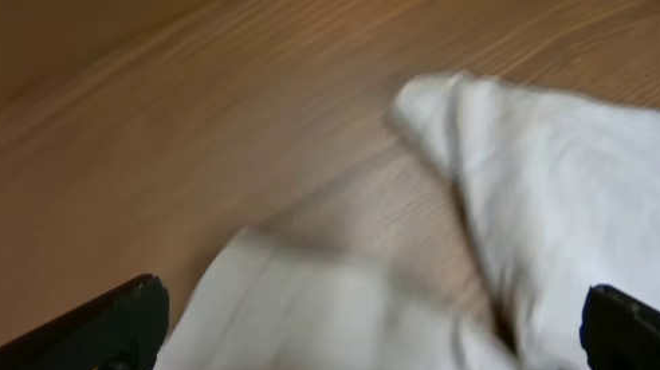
The separation between the fingertips and the pale cloth at (643, 200) measures 28.7 cm.
